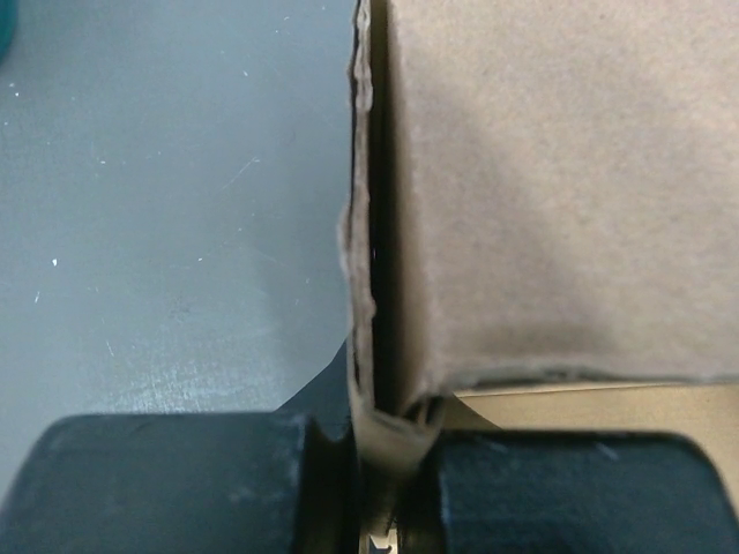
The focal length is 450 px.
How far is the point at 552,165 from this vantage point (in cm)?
7.4

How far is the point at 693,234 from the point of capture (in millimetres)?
69

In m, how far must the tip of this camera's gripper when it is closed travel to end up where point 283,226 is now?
0.09

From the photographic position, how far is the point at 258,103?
8.55 inches

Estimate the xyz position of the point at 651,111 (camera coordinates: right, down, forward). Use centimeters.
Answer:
(4.8, -2.9, 7.8)

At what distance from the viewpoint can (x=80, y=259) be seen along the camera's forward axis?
0.21 m

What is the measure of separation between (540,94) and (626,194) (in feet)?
0.08

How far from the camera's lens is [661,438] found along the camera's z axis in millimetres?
33

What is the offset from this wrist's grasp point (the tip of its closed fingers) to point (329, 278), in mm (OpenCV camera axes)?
(-22, -19, 63)

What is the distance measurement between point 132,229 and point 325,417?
0.18 metres

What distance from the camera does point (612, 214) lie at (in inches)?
2.77

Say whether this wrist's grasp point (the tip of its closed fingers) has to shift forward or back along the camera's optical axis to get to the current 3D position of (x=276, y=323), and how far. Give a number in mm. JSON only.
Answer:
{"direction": "forward", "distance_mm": 61}

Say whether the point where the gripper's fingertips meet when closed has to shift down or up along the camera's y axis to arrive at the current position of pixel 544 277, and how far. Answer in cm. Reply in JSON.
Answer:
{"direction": "up", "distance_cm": 1.9}

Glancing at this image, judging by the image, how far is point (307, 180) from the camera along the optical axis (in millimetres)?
215

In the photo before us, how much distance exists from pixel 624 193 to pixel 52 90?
9.99 inches

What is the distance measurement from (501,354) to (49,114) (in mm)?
248

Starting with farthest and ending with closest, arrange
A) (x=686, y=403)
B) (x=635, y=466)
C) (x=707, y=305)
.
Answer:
(x=686, y=403)
(x=707, y=305)
(x=635, y=466)

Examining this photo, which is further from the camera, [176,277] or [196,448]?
[176,277]

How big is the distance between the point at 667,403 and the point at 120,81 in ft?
0.98

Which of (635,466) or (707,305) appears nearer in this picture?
(635,466)

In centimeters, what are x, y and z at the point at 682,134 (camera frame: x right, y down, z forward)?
(5.2, -2.4, 7.6)

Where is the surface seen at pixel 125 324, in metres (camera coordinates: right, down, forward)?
(-0.116, 0.022, 0.208)

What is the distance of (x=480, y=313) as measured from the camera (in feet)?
0.21

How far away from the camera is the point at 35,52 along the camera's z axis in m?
0.22

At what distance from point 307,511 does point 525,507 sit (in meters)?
0.02

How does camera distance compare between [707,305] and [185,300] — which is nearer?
[707,305]

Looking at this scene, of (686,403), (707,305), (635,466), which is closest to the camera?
(635,466)
